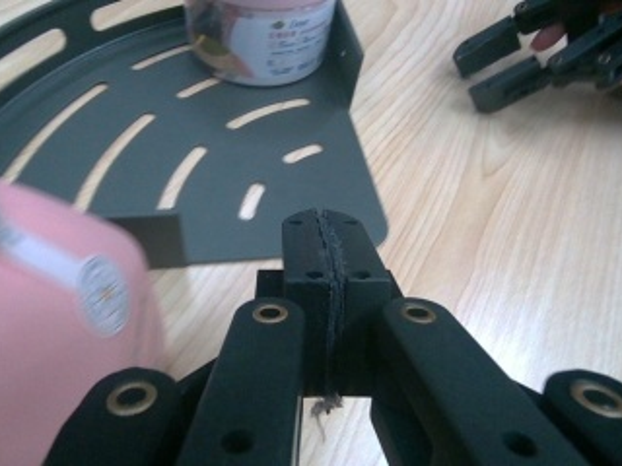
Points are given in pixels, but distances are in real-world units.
the spot at pixel (x=135, y=228) / the spot at pixel (x=570, y=245) distance: 21.6 cm
the spot at pixel (x=543, y=121) to the spot at pixel (x=243, y=367) straight line: 29.7 cm
depth to the spot at pixel (x=34, y=183): 19.8 cm
direct distance the spot at pixel (x=34, y=183)–the spot at pixel (x=92, y=181): 2.7 cm
lens-to-spot at pixel (x=69, y=28) distance: 23.6 cm
farther from viewpoint the spot at pixel (x=135, y=228) vs the spot at pixel (x=243, y=367): the spot at pixel (x=135, y=228)
